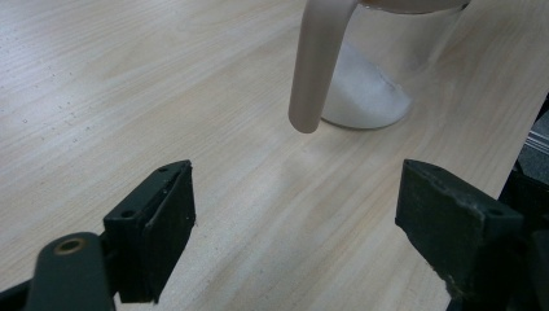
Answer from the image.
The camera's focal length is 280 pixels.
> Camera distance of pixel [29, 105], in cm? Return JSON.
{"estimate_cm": 18.4}
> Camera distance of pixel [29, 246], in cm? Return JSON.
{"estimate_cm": 13.1}
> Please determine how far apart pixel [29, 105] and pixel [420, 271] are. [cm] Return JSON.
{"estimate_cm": 25.3}
